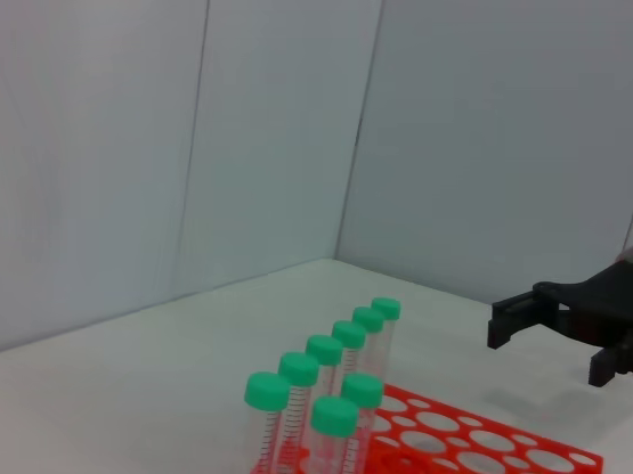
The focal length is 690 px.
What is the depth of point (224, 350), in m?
0.66
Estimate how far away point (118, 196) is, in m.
0.64
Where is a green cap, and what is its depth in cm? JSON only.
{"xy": [335, 415], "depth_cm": 30.9}
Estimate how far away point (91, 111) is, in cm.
58.6
